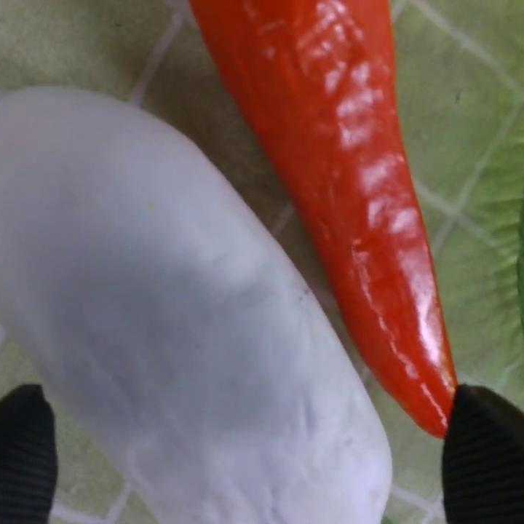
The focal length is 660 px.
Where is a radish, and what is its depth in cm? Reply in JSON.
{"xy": [148, 290], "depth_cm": 11.4}
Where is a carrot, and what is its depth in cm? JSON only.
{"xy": [346, 167], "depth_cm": 14.6}
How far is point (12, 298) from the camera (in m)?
0.119
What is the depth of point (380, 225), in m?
0.154
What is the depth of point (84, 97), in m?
0.126
